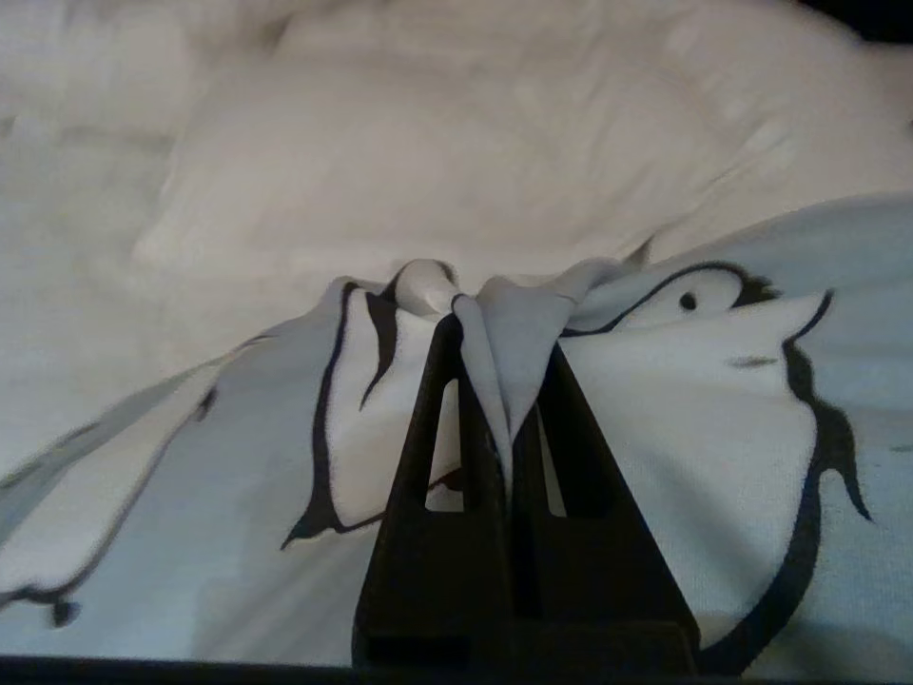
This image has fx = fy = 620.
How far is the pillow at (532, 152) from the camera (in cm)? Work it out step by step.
Real span ≈ 68.6 cm
Opposite edges: (180, 143), (747, 159)
Apparent span = √((747 - 180)² + (159 - 143)²) = 567 px
Depth = focal length × real span / apparent span = 620 × 68.6 / 567 = 75.0 cm
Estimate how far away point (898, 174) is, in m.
0.698
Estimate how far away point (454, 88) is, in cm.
78.6
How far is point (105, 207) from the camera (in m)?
0.857
